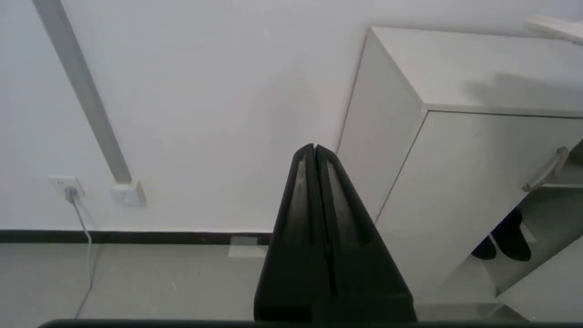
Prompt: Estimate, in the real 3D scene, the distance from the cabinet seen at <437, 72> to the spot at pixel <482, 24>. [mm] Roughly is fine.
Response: 265 mm

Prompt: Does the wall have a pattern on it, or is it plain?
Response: The wall is plain white, apart from a grey strip running down its left side.

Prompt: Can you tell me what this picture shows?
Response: It shows a dark gripper pointing into a room with a white wall, a pale floor and a white cabinet on the right.

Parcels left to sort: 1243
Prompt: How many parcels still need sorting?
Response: 1243 parcels.

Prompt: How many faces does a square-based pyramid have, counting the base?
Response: A square-based pyramid has five faces.

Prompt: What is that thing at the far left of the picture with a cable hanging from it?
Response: It's a wall socket with a plug in it.

